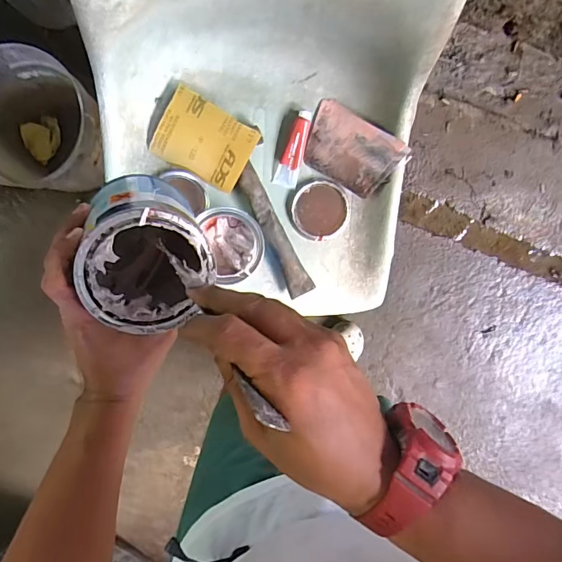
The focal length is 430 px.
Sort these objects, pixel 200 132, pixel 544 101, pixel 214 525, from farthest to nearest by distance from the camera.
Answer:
pixel 544 101, pixel 200 132, pixel 214 525

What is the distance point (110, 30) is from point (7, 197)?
1.03 meters

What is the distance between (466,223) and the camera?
1.30m

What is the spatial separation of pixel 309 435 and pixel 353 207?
0.53 m

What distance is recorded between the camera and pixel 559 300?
1.31 m

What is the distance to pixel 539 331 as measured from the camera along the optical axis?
1328mm

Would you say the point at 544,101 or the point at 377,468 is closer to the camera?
the point at 377,468

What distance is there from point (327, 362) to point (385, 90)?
1.636ft

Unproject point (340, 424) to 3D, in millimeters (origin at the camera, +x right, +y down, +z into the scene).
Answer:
(34, 82, 248)

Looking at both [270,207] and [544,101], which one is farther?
[544,101]

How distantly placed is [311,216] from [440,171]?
734 millimetres

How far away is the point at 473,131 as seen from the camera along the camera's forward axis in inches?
49.49

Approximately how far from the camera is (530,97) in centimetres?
127.2

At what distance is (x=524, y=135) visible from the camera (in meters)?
1.27

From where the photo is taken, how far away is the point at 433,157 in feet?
4.19

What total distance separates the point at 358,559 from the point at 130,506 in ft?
3.99

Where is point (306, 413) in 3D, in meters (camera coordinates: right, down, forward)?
(0.014, 0.072, 0.235)

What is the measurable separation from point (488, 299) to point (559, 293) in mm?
214

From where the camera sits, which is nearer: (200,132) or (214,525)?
(214,525)

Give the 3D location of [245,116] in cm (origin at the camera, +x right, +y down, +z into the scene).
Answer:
(-5.5, -25.9, 68.5)

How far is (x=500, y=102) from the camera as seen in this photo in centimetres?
127.7

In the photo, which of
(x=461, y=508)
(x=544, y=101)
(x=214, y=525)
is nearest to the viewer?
(x=461, y=508)

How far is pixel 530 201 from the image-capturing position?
1279 mm
